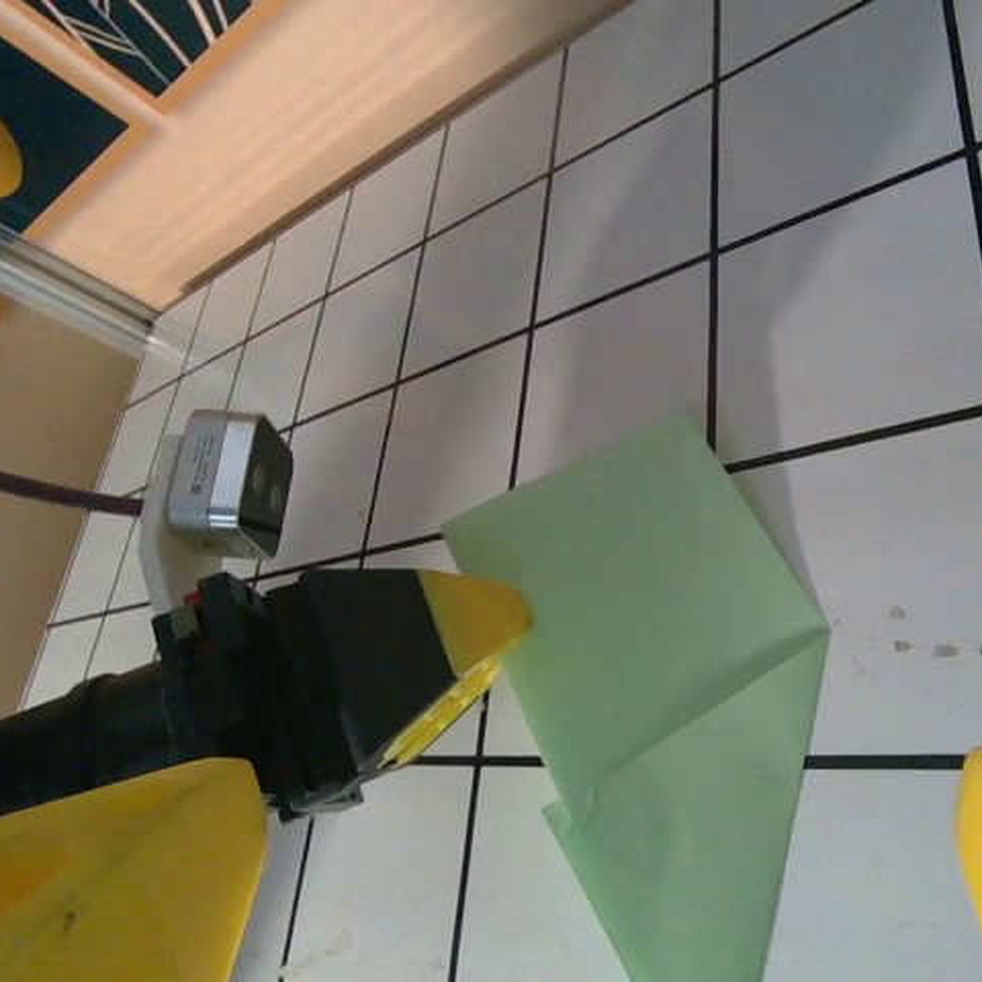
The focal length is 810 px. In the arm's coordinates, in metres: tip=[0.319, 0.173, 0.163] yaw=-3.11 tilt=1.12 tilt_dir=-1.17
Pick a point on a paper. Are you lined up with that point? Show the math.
Paper: pixel (700, 655)
Going straight down, the gripper lands at: (978, 886)
Gap right in the picture ≈ -0.069 m
Gap up in the picture ≈ 0.074 m
Picture right, in the arm's axes = (cos(yaw), sin(yaw)) = (cos(-3.11), sin(-3.11)) = (-1.000, -0.032)
Picture up, in the arm's axes = (-sin(yaw), cos(yaw)) = (0.032, -1.000)
Move = gap right × picture right + gap up × picture up = -0.069 × (-1.000, -0.032) + 0.074 × (0.032, -1.000) = (0.071, -0.072) m
Target = tip + move = (0.319, 0.173) + (0.071, -0.072) = (0.390, 0.101) m
Distance to move = √(0.071² + (-0.072)²) = 0.101 m
Lined up (within 0.02 m)? 0.101 ≥ 0.02, so no
